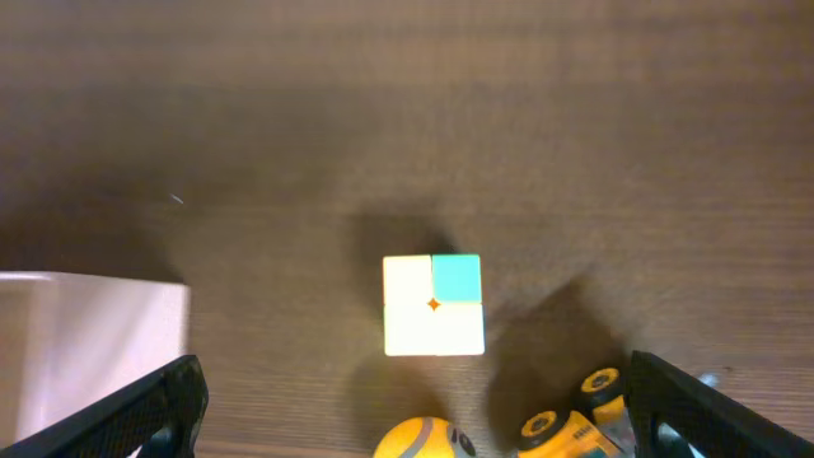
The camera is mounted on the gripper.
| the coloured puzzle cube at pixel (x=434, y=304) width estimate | 5 cm |
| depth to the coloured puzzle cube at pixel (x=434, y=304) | 21 cm |
